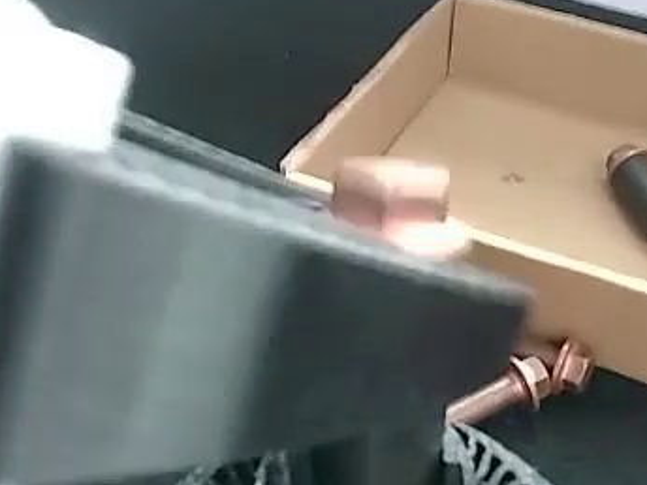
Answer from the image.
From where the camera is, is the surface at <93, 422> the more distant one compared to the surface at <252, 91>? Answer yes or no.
no

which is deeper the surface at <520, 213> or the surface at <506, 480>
the surface at <520, 213>

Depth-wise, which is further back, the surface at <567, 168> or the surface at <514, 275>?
the surface at <567, 168>

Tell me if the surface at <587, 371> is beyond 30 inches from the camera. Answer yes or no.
no

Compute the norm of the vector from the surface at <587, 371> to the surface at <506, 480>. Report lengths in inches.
approximately 6.8 inches

